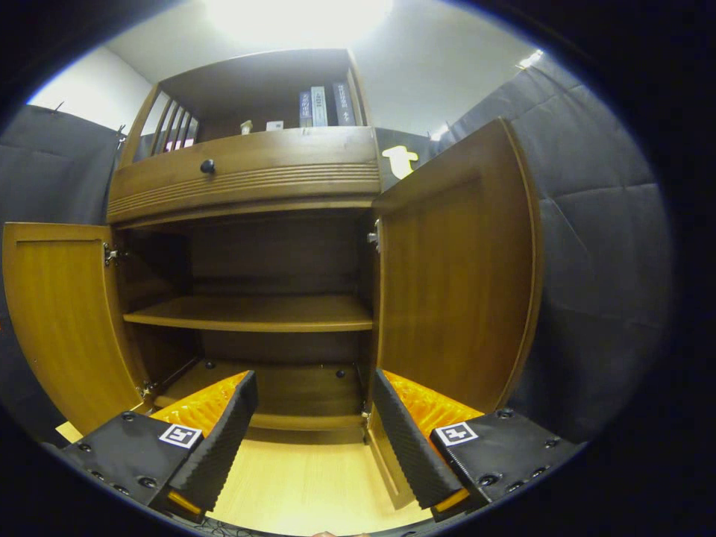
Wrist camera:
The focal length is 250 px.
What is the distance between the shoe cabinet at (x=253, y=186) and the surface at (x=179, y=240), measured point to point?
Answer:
17.3 inches
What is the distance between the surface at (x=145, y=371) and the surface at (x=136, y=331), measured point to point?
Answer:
5.2 inches
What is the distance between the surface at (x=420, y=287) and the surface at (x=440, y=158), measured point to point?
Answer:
5.6 inches
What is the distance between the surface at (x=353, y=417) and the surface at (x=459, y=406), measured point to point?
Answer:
19.3 inches
